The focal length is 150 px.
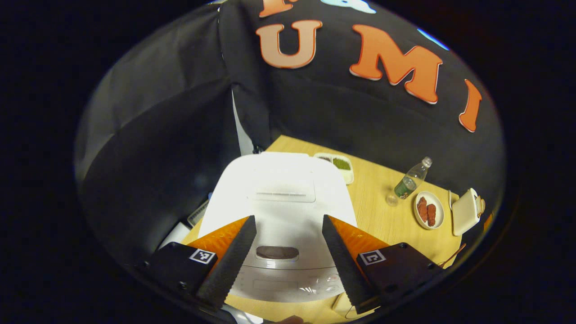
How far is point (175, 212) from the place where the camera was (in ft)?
2.006

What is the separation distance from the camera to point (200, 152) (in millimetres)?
711

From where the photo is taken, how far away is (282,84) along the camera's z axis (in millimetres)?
576

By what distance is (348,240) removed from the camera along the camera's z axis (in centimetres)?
9.4

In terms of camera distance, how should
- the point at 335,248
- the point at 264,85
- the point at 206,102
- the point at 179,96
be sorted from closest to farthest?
the point at 335,248 < the point at 179,96 < the point at 206,102 < the point at 264,85

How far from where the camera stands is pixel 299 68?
0.475 meters

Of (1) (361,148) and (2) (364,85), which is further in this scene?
(1) (361,148)

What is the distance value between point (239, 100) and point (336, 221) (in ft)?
2.881

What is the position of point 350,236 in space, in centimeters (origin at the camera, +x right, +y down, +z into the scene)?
(5.4, 7.2, 10.0)

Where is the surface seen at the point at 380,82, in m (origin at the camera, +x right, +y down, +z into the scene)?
(0.321, -0.317, 0.347)

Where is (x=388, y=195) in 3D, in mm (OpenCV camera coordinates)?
(340, 127, 388)

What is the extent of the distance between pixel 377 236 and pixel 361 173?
11.16 inches

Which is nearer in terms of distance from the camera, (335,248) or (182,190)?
(335,248)

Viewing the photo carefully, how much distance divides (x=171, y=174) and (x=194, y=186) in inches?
8.67

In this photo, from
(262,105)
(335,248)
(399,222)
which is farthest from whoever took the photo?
(262,105)

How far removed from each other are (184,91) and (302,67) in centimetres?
53.0

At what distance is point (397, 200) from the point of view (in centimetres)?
35.2

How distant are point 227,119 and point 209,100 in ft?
0.705

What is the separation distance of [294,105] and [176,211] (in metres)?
0.945

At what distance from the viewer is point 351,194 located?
443mm

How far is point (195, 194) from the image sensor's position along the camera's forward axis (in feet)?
2.494

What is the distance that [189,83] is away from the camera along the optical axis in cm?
44.5

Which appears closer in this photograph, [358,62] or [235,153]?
[358,62]
